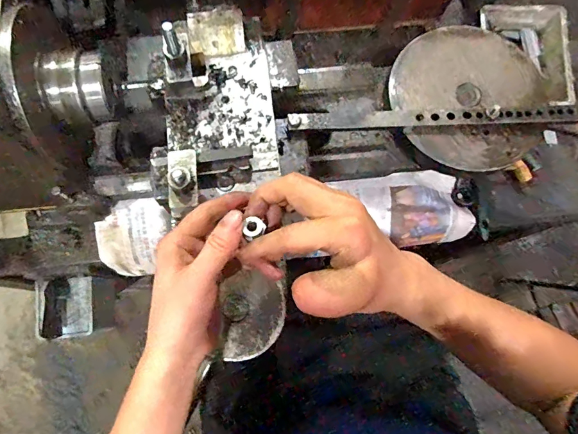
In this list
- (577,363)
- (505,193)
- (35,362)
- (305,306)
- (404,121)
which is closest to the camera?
(305,306)

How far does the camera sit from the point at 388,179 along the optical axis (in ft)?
1.858

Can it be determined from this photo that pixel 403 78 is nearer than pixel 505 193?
Yes

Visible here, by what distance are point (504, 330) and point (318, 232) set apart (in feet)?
0.607

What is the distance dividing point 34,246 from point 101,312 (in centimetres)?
14.5

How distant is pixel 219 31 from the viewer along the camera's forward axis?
477 mm

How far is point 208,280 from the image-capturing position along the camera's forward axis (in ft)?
0.869

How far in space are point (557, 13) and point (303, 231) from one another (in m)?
0.647

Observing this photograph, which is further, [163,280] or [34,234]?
[34,234]

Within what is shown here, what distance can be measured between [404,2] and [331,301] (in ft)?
1.883

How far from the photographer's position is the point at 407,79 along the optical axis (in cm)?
49.4

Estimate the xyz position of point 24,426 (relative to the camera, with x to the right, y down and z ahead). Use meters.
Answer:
(-0.842, 0.668, 1.147)

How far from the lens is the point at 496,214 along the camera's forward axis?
64.5 centimetres

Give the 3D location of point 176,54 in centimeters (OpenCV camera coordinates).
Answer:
(-10.6, -15.2, 36.2)

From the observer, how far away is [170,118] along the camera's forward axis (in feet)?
1.303

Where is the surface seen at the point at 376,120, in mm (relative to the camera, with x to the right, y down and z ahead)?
(99, -111, 464)

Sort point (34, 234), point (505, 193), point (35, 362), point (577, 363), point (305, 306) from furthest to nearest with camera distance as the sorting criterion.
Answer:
point (35, 362), point (505, 193), point (34, 234), point (577, 363), point (305, 306)

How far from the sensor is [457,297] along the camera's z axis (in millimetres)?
313

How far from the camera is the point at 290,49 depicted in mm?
499

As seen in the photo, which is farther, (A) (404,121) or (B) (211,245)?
(A) (404,121)

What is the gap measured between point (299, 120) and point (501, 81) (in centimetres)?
25.4

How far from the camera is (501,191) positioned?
0.632 meters

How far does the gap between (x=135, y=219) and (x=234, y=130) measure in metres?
0.236
